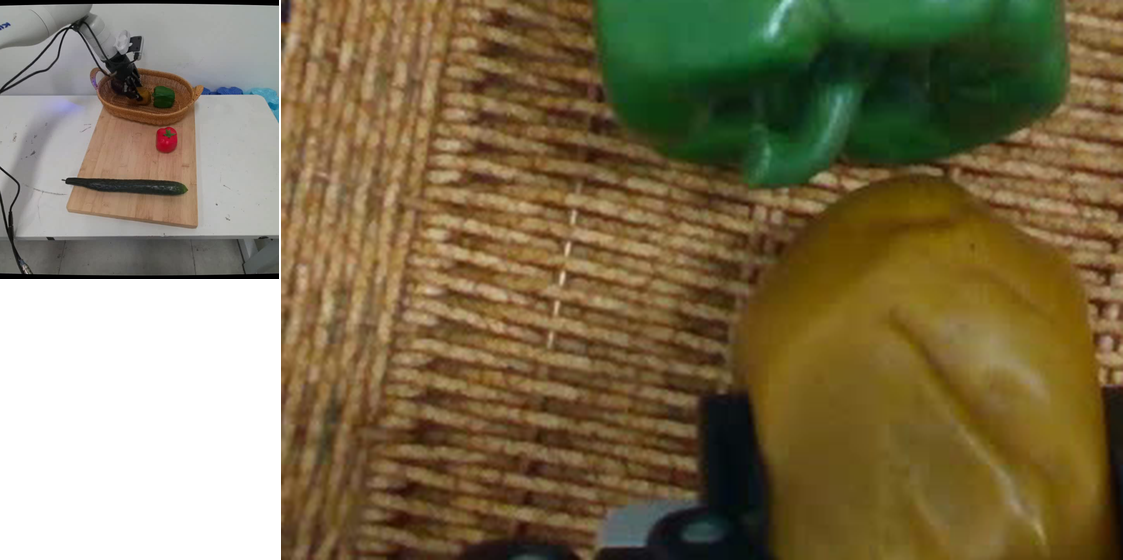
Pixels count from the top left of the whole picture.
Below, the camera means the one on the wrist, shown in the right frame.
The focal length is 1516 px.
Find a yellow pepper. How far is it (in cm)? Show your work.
Pixel: (943, 430)
Opposite edges: (764, 462), (1105, 432)
Size in the image = sqrt((1105 - 764)^2 + (462 - 432)^2) = 342 px
True size: about 3.9 cm
Depth = focal length * true size / size in the image = 1516 * 3.9 / 342 = 17.3 cm
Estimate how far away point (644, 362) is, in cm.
25.1
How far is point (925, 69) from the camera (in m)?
0.20
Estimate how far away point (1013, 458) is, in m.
0.17
